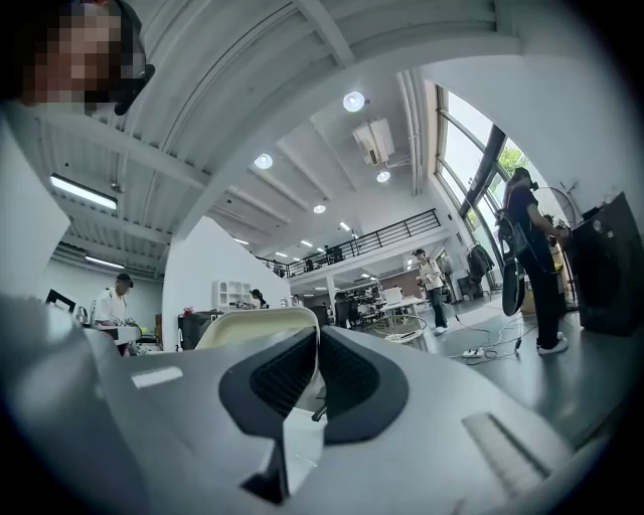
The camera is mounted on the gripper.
Question: If you measured from the camera, would the spot at (427,160) or the spot at (350,189) be closer?
Answer: spot at (427,160)

Question: If you measured from the camera, would the spot at (201,307) or the spot at (322,164) be closer?
Answer: spot at (201,307)

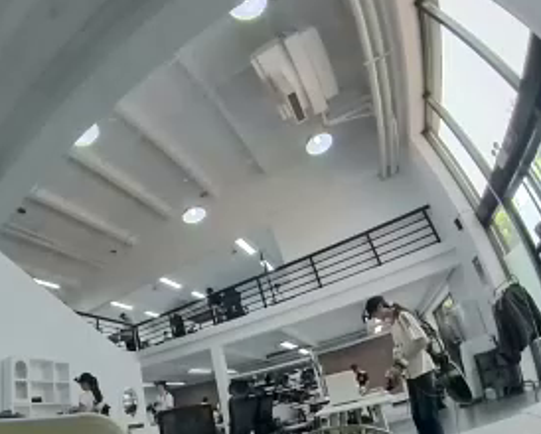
Question: If you measured from the camera, would the spot at (397,227) or the spot at (164,109) be closer?
Answer: spot at (164,109)

Question: If you measured from the camera, would the spot at (20,166) or the spot at (265,328) be closer?
Answer: spot at (20,166)

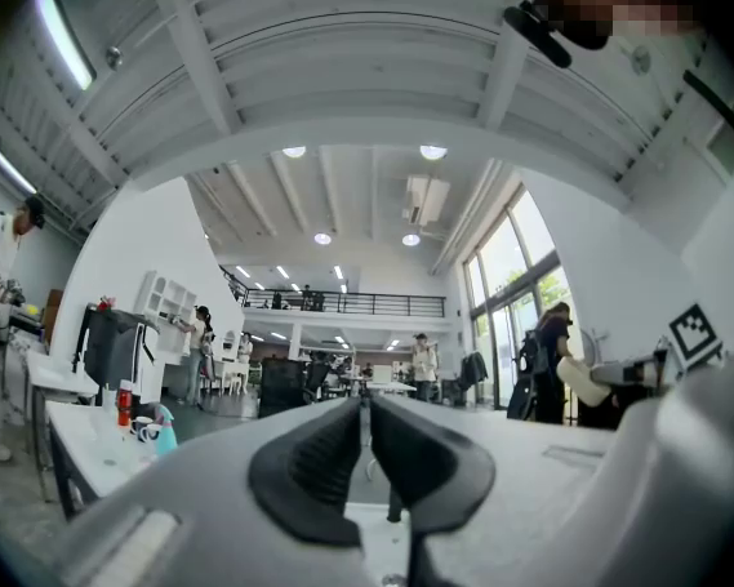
Question: If you measured from the camera, would the spot at (227,339) or the spot at (321,173) be closer?
Answer: spot at (227,339)

Question: If you measured from the camera, would the spot at (515,167) or the spot at (272,268) be closer?
Answer: spot at (515,167)

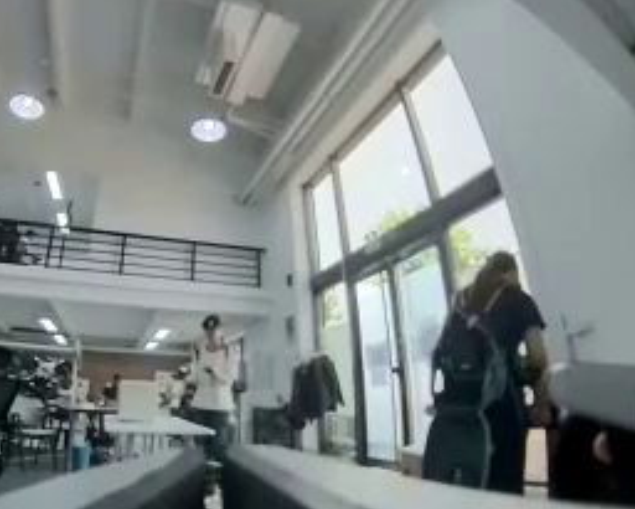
Question: If you measured from the camera, would the spot at (502,117) or the spot at (472,232) be closer?
Answer: spot at (502,117)

